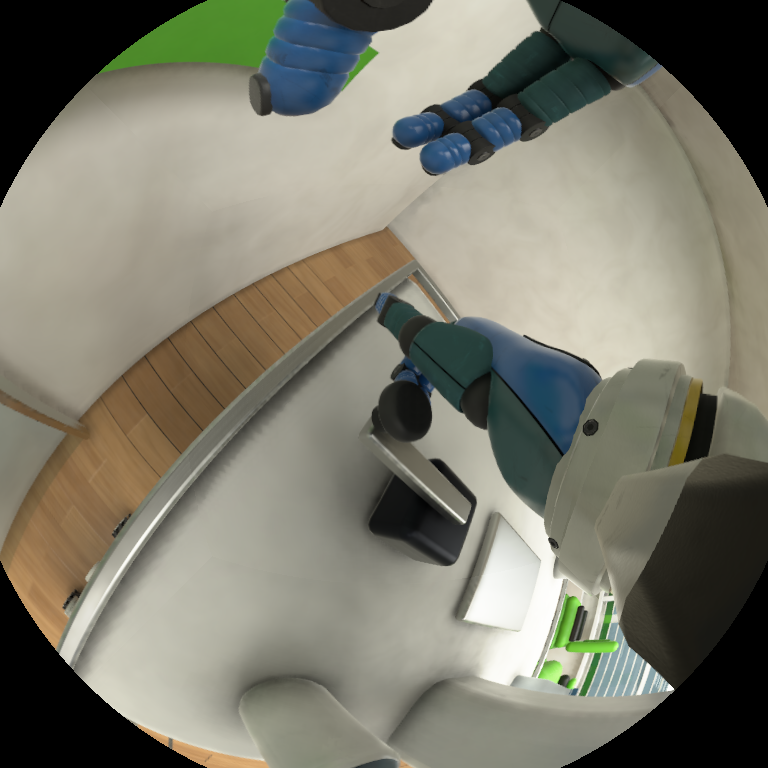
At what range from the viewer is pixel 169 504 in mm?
88

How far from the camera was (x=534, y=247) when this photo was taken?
1688mm

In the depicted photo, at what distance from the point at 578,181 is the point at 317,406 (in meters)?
2.434

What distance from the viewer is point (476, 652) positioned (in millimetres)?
189

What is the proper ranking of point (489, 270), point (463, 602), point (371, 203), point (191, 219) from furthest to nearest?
1. point (489, 270)
2. point (371, 203)
3. point (191, 219)
4. point (463, 602)

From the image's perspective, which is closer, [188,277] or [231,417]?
[231,417]

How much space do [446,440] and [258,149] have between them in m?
0.748

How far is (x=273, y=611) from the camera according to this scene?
0.107 meters

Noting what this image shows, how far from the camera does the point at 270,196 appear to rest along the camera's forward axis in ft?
1.997

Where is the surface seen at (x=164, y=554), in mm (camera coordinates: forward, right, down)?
(82, -124, 97)

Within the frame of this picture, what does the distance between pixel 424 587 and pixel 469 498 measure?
0.104 m

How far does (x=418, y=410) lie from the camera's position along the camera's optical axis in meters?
0.110

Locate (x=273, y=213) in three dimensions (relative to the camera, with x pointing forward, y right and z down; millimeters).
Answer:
(715, -398, -615)

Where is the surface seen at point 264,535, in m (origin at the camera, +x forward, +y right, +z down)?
(0.127, -0.074, 0.094)

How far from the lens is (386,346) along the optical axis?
0.250 m

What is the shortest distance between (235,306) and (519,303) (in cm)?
227.1

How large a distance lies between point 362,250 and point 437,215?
0.810m

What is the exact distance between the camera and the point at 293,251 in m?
1.170

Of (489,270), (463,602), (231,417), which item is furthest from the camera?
(489,270)

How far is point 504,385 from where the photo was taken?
69 mm

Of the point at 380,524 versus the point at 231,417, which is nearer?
the point at 231,417

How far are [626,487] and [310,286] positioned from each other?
4.996 ft

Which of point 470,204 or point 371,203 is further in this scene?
point 470,204
